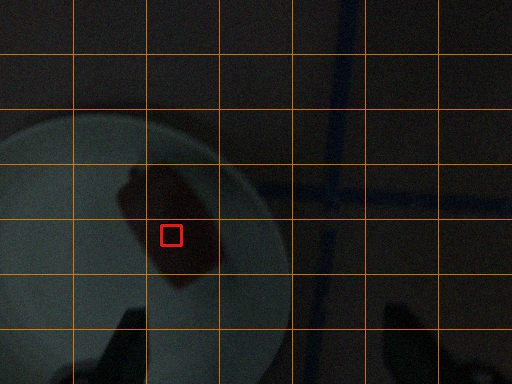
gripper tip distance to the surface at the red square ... 0.067 m
